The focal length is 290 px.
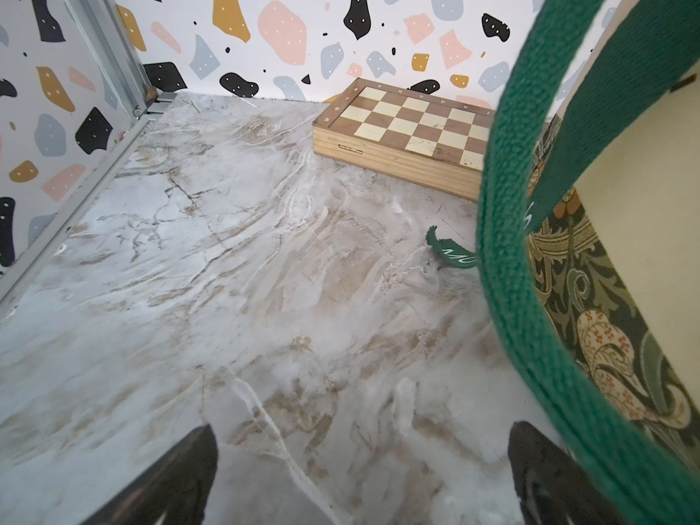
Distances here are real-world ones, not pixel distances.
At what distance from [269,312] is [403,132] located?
0.198m

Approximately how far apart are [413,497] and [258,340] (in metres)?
0.116

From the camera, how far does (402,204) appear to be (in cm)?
26.5

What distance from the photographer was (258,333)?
189 millimetres

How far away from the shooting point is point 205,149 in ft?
1.040

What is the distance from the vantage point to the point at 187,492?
81mm

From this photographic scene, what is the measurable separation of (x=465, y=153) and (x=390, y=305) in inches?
6.04

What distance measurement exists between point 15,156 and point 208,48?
0.736ft

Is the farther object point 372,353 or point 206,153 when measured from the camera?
point 206,153

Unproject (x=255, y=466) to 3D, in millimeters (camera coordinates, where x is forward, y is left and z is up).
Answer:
(144, 46, -94)

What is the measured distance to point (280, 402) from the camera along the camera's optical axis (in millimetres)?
163

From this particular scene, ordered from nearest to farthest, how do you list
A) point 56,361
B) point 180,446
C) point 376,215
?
point 180,446 → point 56,361 → point 376,215

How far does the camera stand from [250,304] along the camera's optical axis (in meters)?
0.202

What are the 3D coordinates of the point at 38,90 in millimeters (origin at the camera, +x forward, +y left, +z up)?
(310, 302, 157)

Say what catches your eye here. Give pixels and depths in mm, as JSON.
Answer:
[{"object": "wooden chessboard", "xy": [409, 131], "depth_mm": 284}]

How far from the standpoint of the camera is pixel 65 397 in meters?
0.165

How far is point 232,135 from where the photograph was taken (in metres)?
0.334

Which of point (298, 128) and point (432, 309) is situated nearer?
point (432, 309)
